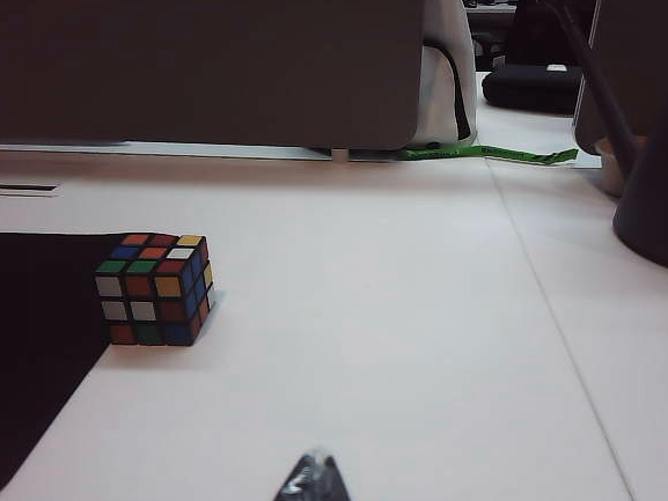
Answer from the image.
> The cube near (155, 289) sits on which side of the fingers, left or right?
Easy: left.
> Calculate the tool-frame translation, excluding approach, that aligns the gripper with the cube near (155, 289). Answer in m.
Move 0.134 metres to the left and 0.120 metres down.
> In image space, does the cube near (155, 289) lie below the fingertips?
No.
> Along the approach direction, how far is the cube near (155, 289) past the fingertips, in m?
It's 0.217 metres.
